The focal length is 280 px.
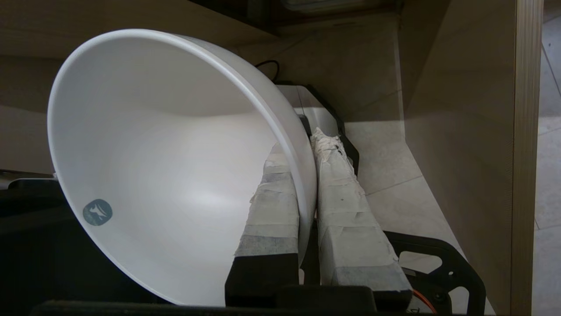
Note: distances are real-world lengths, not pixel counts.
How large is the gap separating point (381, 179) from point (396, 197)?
0.10 m

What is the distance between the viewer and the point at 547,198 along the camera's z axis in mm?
943

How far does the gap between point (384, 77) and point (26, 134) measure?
1.32 m

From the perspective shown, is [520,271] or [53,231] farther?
[53,231]

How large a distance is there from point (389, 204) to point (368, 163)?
7.46 inches

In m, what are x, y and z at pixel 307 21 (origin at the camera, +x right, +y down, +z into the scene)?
(0.082, -0.451, 0.925)

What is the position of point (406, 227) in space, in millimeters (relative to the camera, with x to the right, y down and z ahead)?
(498, 272, 1131)

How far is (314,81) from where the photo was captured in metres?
1.09

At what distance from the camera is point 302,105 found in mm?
877

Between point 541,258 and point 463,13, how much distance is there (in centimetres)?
111.9

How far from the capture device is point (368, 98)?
1.05 metres

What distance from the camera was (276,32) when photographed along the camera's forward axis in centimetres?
99.4

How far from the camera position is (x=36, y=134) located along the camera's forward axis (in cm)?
104.3

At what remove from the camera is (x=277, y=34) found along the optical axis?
99.3 centimetres

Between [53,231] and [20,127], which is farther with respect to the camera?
[20,127]

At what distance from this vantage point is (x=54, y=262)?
356mm

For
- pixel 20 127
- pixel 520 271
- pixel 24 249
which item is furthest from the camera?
pixel 20 127
